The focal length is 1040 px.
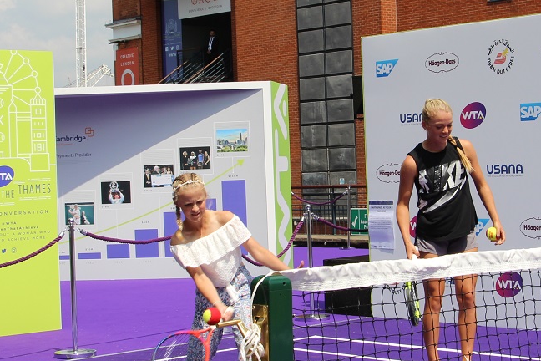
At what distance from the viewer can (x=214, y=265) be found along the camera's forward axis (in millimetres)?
6798

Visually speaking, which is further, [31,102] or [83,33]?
[83,33]

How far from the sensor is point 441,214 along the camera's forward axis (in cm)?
812

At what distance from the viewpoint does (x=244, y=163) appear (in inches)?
705

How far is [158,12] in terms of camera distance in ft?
126

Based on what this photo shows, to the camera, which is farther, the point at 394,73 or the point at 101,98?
the point at 101,98

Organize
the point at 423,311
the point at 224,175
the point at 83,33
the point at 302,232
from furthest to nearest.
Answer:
the point at 83,33, the point at 302,232, the point at 224,175, the point at 423,311

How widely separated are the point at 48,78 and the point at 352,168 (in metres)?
18.2

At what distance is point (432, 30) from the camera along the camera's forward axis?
1169 centimetres

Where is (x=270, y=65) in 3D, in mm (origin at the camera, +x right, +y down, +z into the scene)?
(-9, -3588, 32484)

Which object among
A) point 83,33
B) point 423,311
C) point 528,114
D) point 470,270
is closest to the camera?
point 470,270

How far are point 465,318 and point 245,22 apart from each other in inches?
1033

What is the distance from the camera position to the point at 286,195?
1823 centimetres

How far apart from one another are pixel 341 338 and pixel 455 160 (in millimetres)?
3327

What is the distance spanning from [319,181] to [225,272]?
24.2 metres

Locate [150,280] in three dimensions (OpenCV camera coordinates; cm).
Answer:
(-209, 175, 1838)

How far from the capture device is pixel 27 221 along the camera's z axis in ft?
40.3

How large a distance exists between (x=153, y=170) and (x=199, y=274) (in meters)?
11.8

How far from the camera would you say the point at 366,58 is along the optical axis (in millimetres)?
12536

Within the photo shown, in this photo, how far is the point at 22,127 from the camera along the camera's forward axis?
40.3ft

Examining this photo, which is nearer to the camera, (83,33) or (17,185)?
(17,185)

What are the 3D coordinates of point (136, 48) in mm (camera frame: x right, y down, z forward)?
(-5081, -5001, 39752)

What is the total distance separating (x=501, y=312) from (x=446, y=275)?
6823 mm
